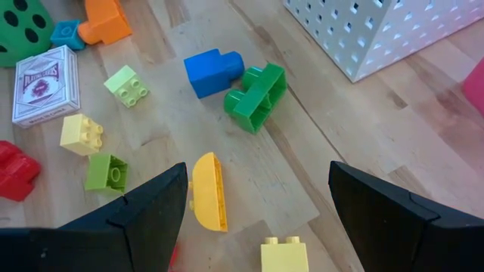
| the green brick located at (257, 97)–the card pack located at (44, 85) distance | 10 inches |
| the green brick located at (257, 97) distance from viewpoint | 9 inches |
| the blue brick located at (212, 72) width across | 2 inches |
